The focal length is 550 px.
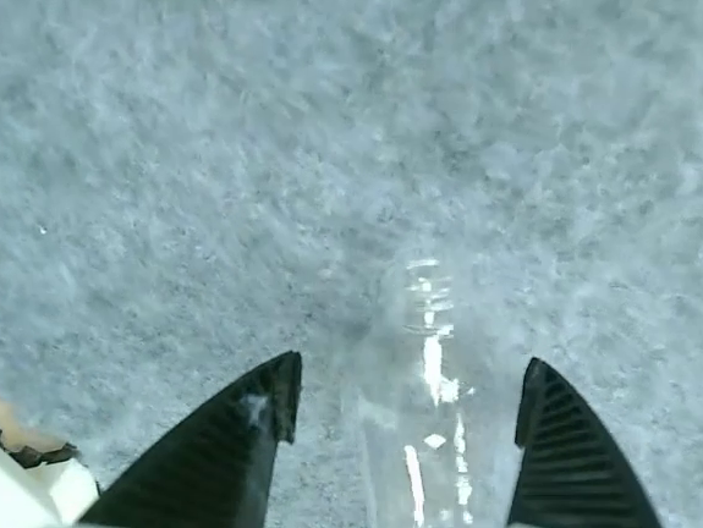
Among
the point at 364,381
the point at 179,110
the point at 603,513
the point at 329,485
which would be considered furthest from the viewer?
the point at 329,485

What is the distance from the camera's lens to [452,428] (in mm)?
163

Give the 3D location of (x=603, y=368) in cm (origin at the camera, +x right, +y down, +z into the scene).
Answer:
(6.6, 2.7, 14.5)

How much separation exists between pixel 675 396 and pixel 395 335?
7.5 centimetres

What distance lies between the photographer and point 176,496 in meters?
0.083

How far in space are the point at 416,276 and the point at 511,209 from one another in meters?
0.029

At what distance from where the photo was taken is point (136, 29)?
0.124 meters

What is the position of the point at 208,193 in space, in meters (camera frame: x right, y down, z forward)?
(-0.036, -0.018, 0.140)

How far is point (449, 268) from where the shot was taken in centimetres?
13.9

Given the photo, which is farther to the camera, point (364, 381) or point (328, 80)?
point (364, 381)

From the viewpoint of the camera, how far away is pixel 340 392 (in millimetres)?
164

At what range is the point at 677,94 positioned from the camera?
11.3 centimetres

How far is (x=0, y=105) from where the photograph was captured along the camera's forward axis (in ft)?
0.451

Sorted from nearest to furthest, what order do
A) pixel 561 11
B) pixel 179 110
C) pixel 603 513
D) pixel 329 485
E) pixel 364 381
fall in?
pixel 603 513, pixel 561 11, pixel 179 110, pixel 364 381, pixel 329 485

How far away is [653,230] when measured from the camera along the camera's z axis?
12.6 centimetres

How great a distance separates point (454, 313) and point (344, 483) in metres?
0.076

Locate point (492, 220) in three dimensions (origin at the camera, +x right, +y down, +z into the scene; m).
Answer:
(0.033, -0.010, 0.131)

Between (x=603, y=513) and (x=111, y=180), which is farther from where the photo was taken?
(x=111, y=180)

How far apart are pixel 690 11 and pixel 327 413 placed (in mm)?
135

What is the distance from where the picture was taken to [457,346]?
0.150 metres

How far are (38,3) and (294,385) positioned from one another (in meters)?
0.103

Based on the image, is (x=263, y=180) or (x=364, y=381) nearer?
(x=263, y=180)

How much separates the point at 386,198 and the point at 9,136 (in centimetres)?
9.8
